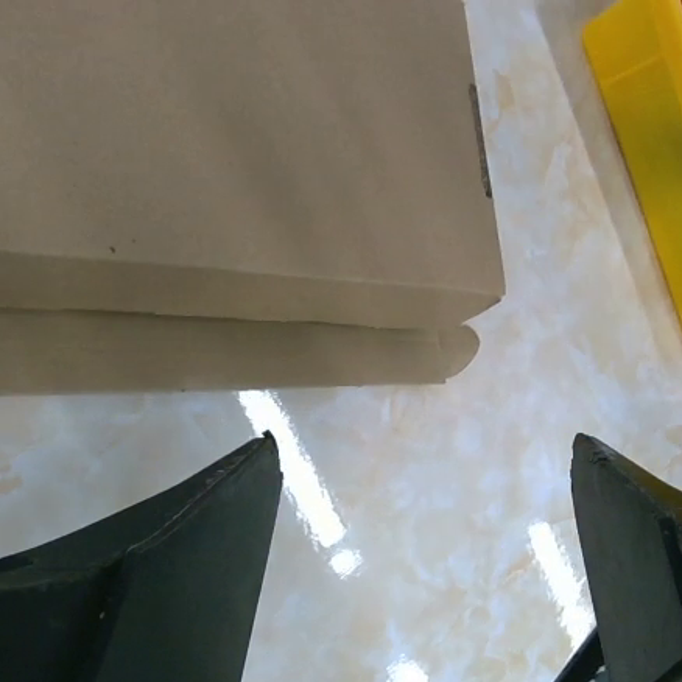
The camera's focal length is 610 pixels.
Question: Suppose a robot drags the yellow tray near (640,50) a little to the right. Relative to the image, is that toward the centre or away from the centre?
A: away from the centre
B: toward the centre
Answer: A

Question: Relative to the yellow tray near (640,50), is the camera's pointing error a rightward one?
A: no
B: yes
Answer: A

